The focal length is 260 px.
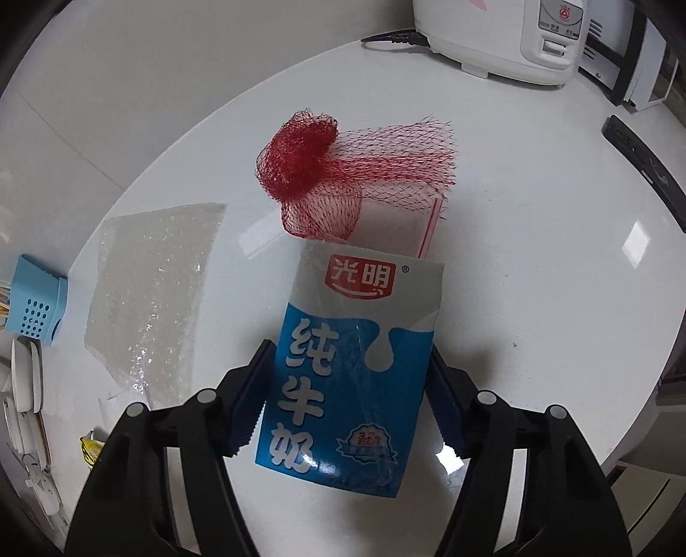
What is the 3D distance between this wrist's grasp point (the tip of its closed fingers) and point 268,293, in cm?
7.2

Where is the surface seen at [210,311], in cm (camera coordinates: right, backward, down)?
(-10.2, -17.3, 2.4)

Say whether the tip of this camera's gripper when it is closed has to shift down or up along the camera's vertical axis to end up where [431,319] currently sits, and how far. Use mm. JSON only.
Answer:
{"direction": "up", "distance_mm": 20}

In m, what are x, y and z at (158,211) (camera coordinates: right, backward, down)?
(-0.204, -0.221, -0.072)

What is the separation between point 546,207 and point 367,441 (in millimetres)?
189

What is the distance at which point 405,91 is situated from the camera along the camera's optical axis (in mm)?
216

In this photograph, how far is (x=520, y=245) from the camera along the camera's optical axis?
145 millimetres

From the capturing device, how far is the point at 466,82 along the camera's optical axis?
0.686 feet

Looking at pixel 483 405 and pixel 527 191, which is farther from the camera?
pixel 527 191

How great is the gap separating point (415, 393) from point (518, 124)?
0.809ft

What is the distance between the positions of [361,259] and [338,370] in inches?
1.82

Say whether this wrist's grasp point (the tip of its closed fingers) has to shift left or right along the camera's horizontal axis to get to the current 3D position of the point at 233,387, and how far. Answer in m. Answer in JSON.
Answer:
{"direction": "left", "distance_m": 0.039}

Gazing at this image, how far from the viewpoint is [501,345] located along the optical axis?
0.129 metres

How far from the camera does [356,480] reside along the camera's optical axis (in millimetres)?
77

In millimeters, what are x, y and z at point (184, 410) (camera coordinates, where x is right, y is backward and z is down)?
(-49, -60, 39)

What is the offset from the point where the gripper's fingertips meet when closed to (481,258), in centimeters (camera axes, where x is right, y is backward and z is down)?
(8.0, -1.9, -4.9)

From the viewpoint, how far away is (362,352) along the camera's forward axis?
0.312 feet

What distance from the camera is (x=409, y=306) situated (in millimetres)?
102

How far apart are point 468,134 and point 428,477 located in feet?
0.818

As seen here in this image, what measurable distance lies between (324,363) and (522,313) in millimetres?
119

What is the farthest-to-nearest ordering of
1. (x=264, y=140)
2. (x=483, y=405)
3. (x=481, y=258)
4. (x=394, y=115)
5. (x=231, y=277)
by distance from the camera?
1. (x=264, y=140)
2. (x=394, y=115)
3. (x=231, y=277)
4. (x=481, y=258)
5. (x=483, y=405)

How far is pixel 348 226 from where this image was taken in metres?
0.169

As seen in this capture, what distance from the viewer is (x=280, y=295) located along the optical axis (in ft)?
0.545

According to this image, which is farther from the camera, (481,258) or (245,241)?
(245,241)

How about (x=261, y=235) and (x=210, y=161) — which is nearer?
(x=261, y=235)

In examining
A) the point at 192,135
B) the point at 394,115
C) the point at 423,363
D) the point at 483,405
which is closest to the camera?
the point at 483,405

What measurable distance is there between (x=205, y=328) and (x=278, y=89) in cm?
29.2
